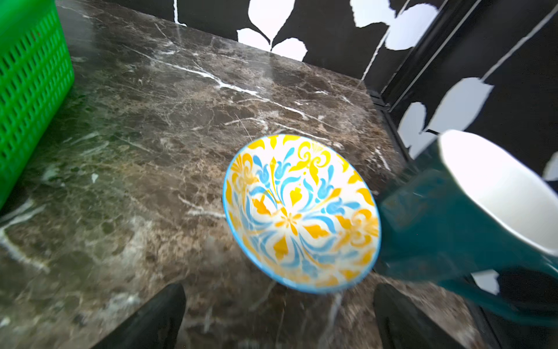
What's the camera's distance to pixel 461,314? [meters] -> It's about 0.188 m away.
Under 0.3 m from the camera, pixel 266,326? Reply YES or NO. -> YES.
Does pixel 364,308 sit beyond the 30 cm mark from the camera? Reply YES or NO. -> NO.
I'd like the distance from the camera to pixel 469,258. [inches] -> It's roughly 4.5 in from the lens.
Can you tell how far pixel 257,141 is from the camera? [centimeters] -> Somewhere near 16.4 cm.
